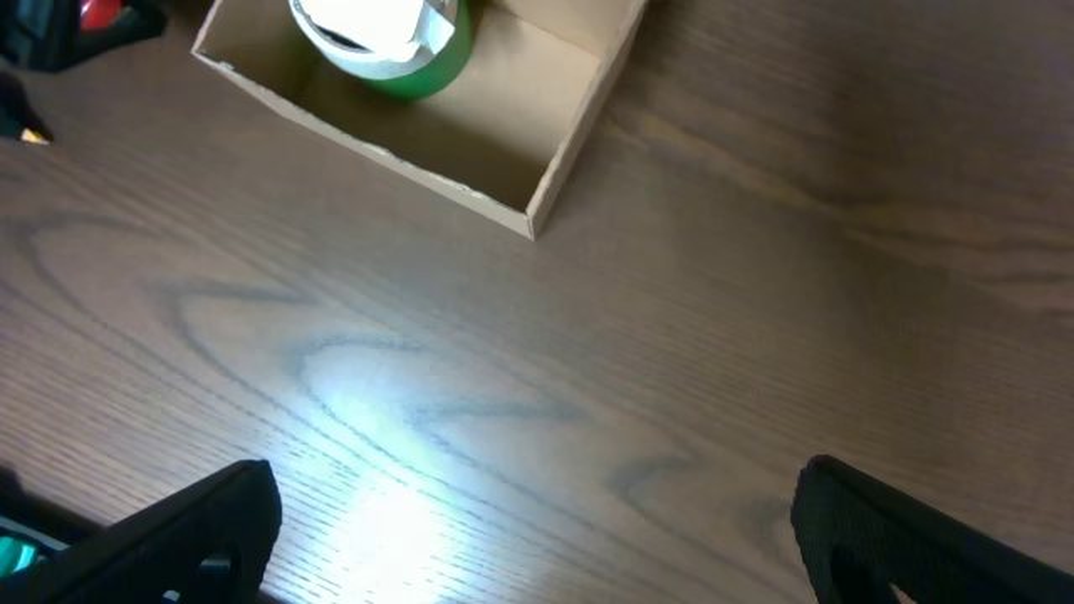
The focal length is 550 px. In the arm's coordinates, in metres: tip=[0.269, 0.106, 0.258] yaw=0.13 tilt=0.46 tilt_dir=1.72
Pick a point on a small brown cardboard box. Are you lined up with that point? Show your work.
Small brown cardboard box: at (482, 141)
Going straight down, the gripper lands at: (538, 364)
Error right in the image: about -0.039 m
Error up in the image: about 0.149 m
Image right, in the arm's axes = (cos(yaw), sin(yaw)) = (cos(0.13), sin(0.13)) = (0.992, 0.130)
Image up, in the arm's axes = (-sin(yaw), cos(yaw)) = (-0.130, 0.992)
Move = error right * image right + error up * image up = -0.039 * (0.992, 0.130) + 0.149 * (-0.130, 0.992) = (-0.058, 0.143) m
Target = tip + move = (0.269, 0.106) + (-0.058, 0.143) = (0.211, 0.249) m
Length of the move = sqrt((-0.058)^2 + 0.143^2) = 0.154 m
Lined up (within 0.02 m)? 0.154 >= 0.02, so no
